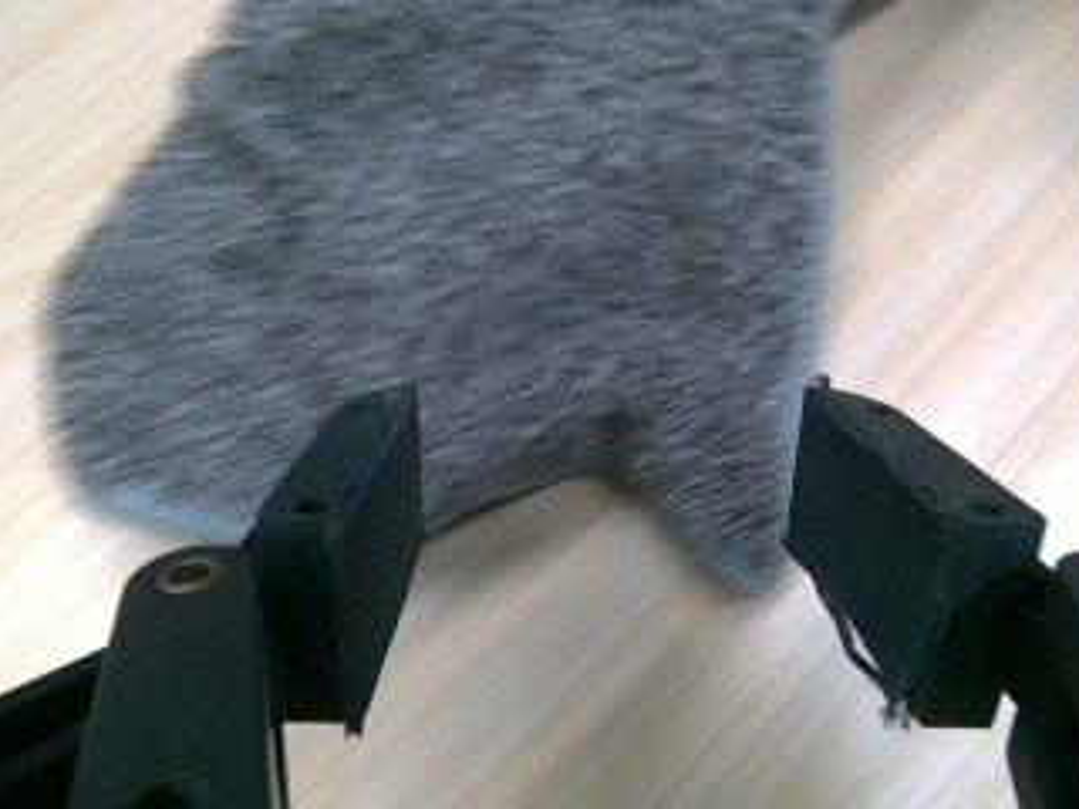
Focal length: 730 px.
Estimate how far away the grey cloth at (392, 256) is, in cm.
16.7
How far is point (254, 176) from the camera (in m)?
0.173
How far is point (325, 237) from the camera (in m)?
0.164
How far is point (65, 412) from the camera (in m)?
0.156
